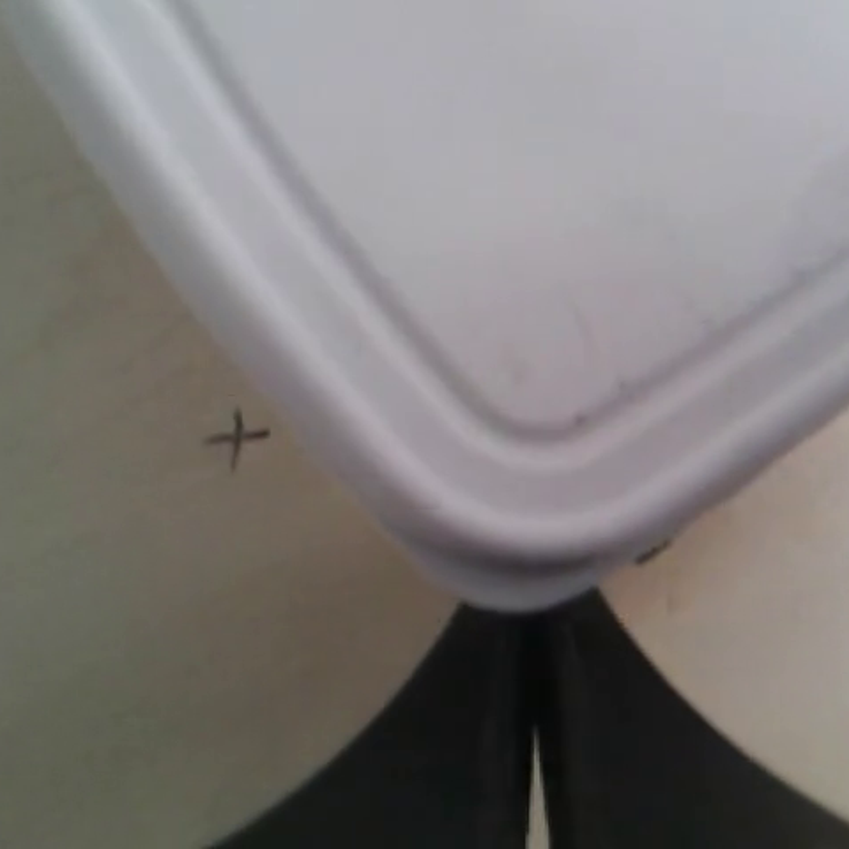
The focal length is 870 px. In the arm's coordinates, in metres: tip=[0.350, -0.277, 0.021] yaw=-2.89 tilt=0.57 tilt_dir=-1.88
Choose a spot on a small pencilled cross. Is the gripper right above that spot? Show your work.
Small pencilled cross: at (234, 437)
Where the gripper would land: (465, 588)
Gap right in the image ≈ -0.039 m
Gap up in the image ≈ 0.025 m
Image right, in the arm's axes = (cos(yaw), sin(yaw)) = (cos(-2.89), sin(-2.89)) = (-0.969, -0.249)
Image up, in the arm's axes = (-sin(yaw), cos(yaw)) = (0.249, -0.969)
Move = gap right * image right + gap up * image up = -0.039 * (-0.969, -0.249) + 0.025 * (0.249, -0.969) = (0.044, -0.015) m
New position = tip + move = (0.350, -0.277) + (0.044, -0.015) = (0.394, -0.292) m
Length of the move = sqrt(0.044^2 + (-0.015)^2) = 0.046 m
Lined up (within 0.02 m)? 0.046 >= 0.02, so no
